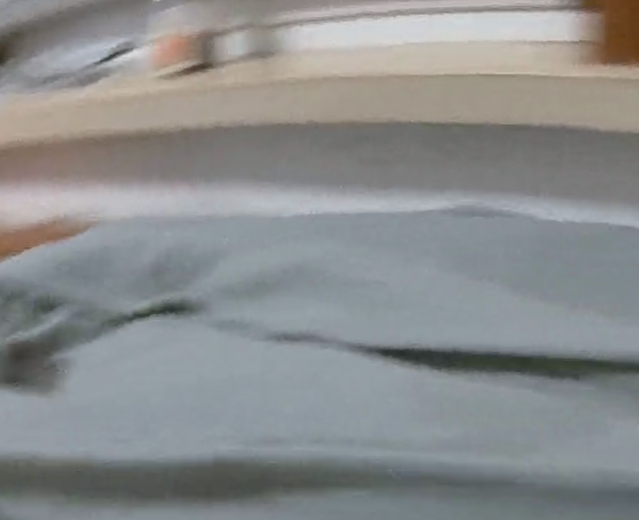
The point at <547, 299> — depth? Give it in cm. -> 35.3 cm.
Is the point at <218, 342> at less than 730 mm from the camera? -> Yep.
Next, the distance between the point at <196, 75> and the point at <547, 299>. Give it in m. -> 0.317 m.
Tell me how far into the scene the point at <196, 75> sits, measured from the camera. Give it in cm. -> 53.6 cm.
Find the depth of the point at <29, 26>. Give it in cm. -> 74.3 cm.
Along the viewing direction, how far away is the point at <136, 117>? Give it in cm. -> 52.7 cm.
